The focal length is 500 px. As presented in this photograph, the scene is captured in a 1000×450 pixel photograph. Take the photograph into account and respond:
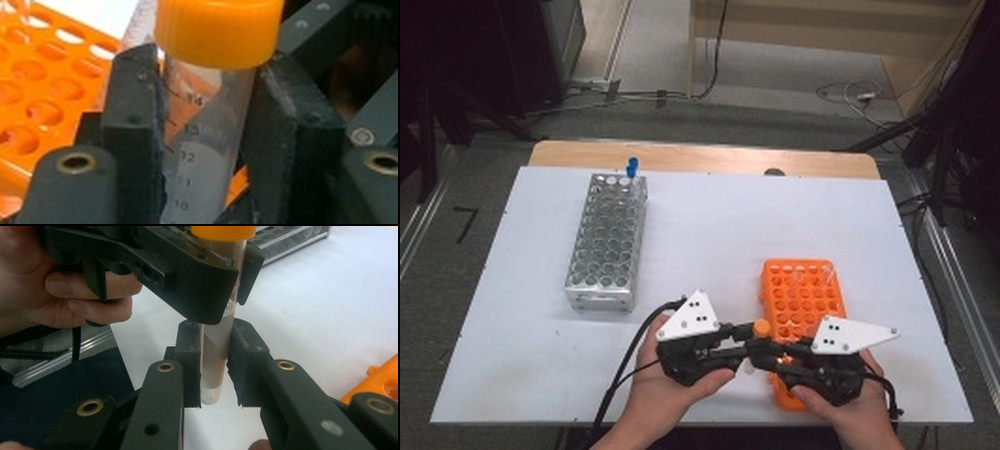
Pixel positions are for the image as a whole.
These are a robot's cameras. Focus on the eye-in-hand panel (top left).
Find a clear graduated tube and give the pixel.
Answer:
(202, 149)

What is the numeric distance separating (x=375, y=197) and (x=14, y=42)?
0.242m

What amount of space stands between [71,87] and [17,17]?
53mm

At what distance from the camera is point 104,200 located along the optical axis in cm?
6.5

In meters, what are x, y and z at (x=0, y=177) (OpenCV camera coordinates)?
(-0.082, 0.027, 0.199)

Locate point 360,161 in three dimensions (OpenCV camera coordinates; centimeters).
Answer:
(2.3, 0.7, 7.6)

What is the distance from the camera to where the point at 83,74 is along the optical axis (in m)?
0.270

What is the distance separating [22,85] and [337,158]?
0.191m

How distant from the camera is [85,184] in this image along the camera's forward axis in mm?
68

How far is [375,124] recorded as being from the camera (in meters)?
0.119

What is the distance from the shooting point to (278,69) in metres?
0.091

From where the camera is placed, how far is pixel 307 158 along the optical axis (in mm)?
79

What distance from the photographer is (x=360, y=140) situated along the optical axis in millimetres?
117

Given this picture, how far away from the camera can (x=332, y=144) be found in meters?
0.078

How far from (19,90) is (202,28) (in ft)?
0.586

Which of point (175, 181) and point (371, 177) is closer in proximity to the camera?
point (371, 177)
